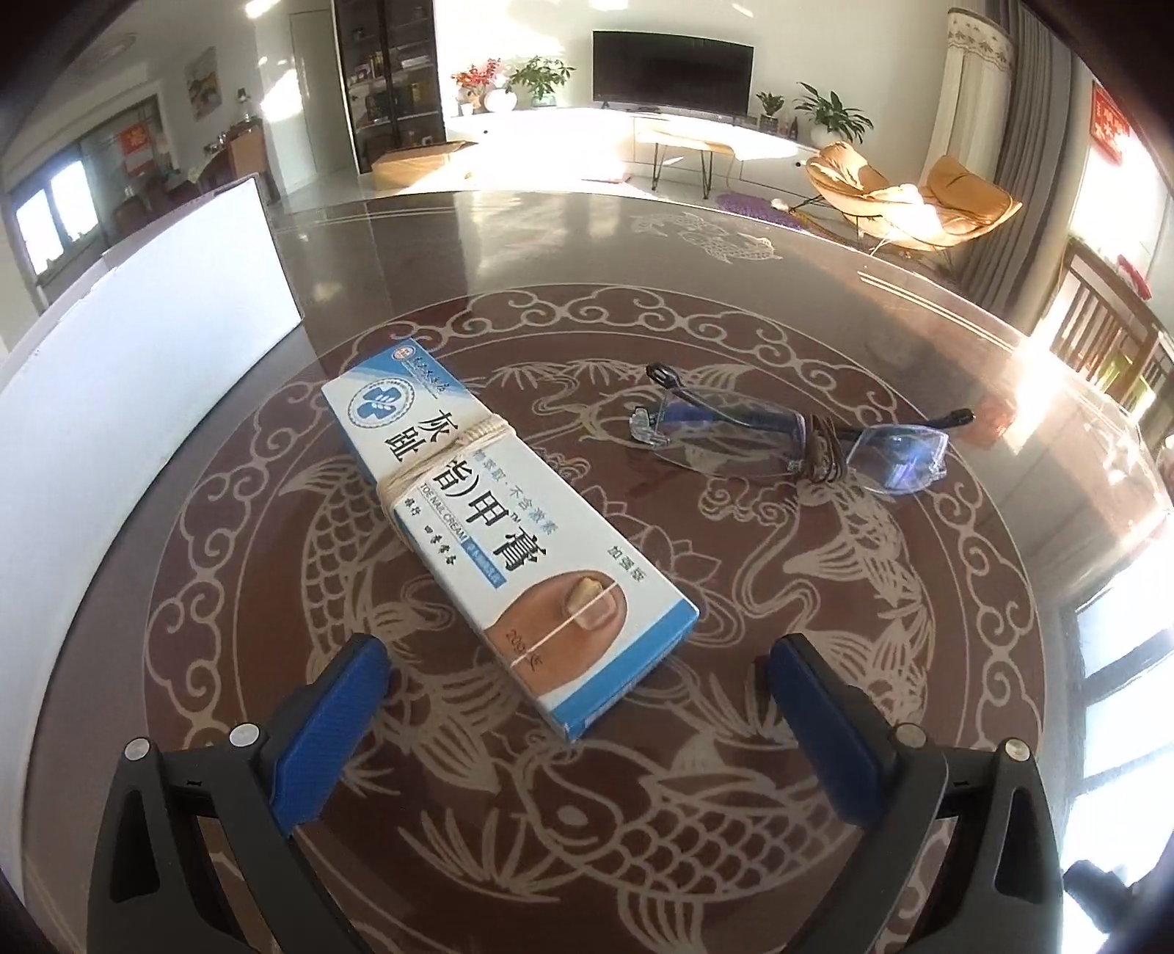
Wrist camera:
[INFO] the box at x=569, y=604 aperture needed: 1.6 inches
[INFO] the box at x=569, y=604 distance from lens: 3.7 inches
